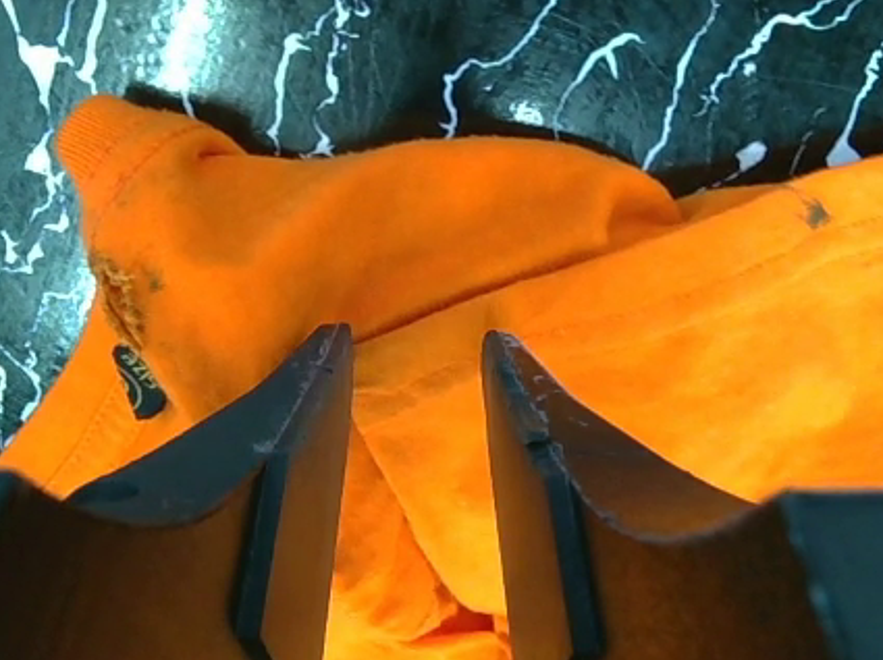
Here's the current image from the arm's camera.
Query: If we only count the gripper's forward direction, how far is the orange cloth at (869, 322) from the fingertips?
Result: Still 1.8 cm.
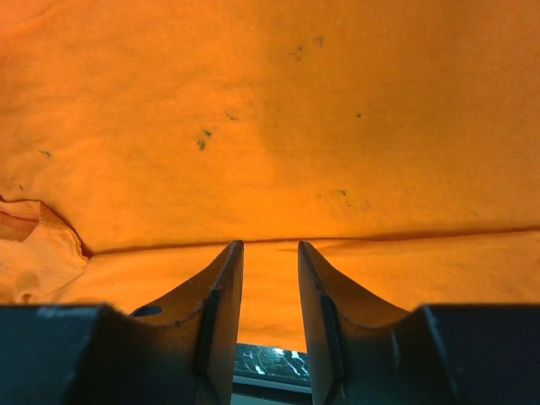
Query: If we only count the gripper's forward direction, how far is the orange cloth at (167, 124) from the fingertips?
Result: Still 9.4 cm.
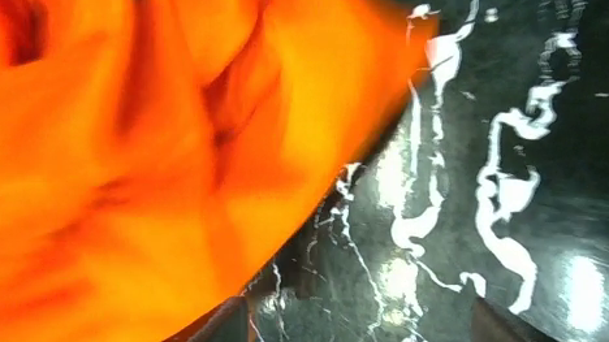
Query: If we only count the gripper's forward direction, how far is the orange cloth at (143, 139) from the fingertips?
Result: Still 7.7 cm.
